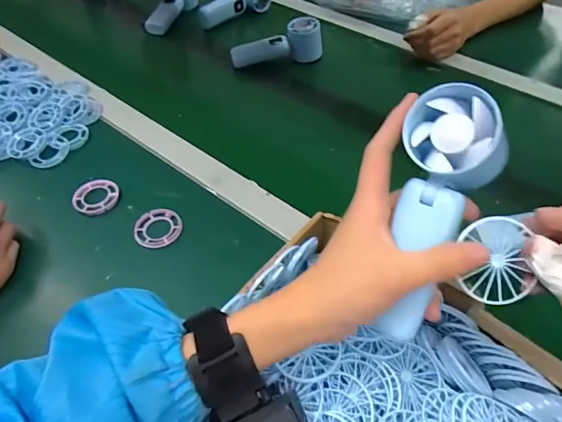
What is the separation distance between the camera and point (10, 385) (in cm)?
25.5

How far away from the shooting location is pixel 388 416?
0.966 feet

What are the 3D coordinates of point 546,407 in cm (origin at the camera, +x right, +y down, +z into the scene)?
(19.6, 14.5, 30.8)

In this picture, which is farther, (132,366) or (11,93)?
(11,93)

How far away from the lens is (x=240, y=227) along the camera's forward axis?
0.49 m

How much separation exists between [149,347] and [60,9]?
6.312ft

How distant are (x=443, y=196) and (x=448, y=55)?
0.54 meters

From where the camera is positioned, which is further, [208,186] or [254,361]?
[208,186]

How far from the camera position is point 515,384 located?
0.33 meters

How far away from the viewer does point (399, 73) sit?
2.777 ft

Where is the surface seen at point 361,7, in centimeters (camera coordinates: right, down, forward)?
(15.4, -39.1, 79.3)

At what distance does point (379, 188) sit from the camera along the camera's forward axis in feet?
0.86

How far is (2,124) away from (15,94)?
0.226 ft

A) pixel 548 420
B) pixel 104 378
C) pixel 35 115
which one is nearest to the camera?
pixel 104 378

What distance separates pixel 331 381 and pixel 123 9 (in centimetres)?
109.6

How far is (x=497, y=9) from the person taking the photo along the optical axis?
75.3 cm

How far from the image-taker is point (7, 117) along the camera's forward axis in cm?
64.4

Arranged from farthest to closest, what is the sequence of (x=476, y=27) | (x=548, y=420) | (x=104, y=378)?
(x=476, y=27) → (x=548, y=420) → (x=104, y=378)

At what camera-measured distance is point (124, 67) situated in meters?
1.26

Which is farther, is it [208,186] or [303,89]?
[303,89]

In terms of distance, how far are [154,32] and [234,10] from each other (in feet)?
0.53

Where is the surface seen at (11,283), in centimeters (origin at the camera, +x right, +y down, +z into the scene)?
(-28.9, 7.7, 47.3)

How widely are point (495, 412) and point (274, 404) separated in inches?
6.34
